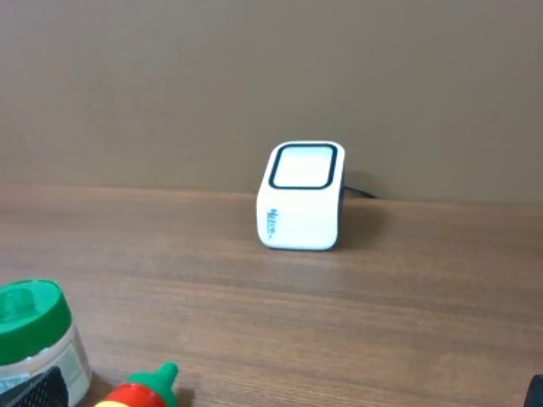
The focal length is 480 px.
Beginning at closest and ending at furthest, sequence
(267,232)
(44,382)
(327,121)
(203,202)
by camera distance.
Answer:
(44,382) → (267,232) → (327,121) → (203,202)

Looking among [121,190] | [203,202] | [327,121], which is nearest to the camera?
[327,121]

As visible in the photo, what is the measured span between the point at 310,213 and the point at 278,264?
0.06 meters

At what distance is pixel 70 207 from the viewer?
700 mm

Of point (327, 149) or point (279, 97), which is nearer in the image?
point (327, 149)

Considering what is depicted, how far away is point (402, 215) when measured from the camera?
58.0 centimetres

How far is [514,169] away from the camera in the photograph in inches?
22.16

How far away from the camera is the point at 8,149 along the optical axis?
31.89 inches

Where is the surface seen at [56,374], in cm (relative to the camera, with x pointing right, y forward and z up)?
(-4.1, 9.1, -3.3)

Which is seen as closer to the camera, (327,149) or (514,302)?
(514,302)

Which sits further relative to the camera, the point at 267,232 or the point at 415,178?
the point at 415,178

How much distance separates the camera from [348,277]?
1.520ft

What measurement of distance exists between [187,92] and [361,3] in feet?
0.84

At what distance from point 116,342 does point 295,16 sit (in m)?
0.41

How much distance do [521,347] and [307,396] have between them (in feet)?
0.56

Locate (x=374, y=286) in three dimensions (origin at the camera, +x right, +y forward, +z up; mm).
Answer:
(99, 446, -80)

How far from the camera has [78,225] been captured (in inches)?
25.29

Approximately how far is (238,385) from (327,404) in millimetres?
68

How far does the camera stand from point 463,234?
0.52 m

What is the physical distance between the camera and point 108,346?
401 mm

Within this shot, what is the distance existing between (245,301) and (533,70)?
0.40 meters

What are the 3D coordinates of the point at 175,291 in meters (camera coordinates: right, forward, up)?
(-0.094, 0.471, -0.087)

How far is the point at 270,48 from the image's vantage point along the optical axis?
0.60m
